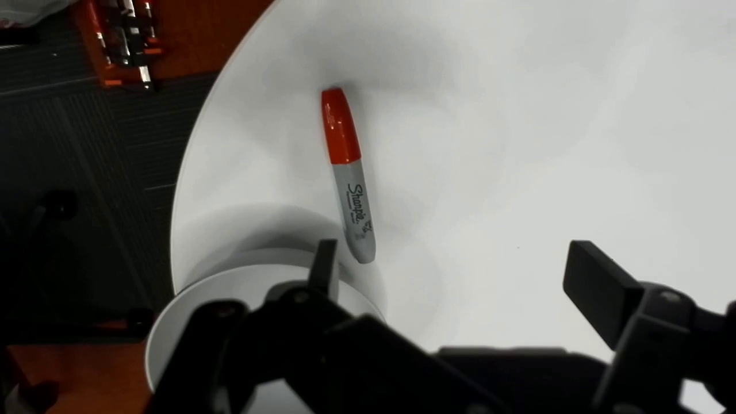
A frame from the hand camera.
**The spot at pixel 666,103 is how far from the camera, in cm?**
32.5 cm

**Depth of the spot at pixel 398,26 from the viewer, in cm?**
28.3 cm

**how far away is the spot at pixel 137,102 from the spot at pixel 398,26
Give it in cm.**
91.4 cm

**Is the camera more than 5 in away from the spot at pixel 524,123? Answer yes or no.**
yes

